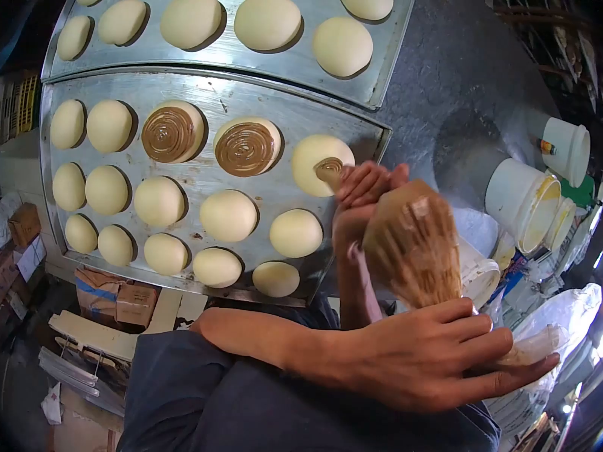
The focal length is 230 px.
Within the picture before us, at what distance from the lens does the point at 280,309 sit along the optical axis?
0.490 metres

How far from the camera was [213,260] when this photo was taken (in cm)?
42.2

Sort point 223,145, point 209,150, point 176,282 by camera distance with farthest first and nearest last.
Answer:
point 176,282 → point 209,150 → point 223,145

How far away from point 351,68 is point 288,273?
1.271 ft

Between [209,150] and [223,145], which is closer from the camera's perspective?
[223,145]

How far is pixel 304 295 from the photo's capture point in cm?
56.1

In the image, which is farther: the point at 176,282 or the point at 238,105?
the point at 176,282

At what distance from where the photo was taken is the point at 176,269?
0.417 m

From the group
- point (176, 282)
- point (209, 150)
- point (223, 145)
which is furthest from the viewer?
point (176, 282)

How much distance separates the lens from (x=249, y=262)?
0.480m

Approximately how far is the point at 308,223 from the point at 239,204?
0.122m

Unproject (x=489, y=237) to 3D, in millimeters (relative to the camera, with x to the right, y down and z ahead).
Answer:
(606, 33, 565)

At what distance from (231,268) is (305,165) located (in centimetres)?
24.5

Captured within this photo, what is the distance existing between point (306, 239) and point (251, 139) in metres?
0.195

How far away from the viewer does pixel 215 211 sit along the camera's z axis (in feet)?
1.188

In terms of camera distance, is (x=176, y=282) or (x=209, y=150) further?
(x=176, y=282)

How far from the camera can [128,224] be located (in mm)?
374

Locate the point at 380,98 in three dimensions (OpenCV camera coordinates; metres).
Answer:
(0.122, -0.201, 0.309)

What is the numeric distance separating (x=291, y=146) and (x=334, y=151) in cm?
7.6

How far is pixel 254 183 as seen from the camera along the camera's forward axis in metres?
0.386

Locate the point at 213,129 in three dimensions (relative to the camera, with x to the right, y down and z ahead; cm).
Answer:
(-14.0, -15.4, 32.7)

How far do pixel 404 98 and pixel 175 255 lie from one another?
0.522 metres

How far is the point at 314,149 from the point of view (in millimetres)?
332
